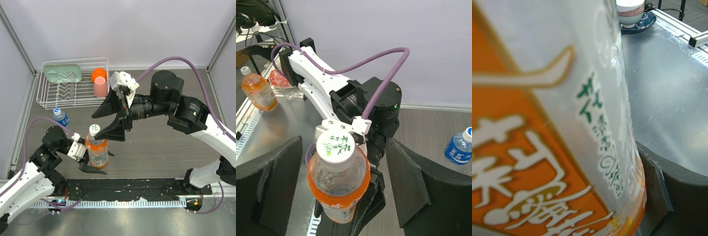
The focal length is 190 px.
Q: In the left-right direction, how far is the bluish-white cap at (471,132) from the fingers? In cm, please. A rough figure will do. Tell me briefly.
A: 29 cm right, approximately.
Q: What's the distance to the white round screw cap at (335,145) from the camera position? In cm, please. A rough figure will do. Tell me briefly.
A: It's 14 cm away.
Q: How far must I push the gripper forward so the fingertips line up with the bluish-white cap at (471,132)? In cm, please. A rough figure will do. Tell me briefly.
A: Roughly 18 cm.
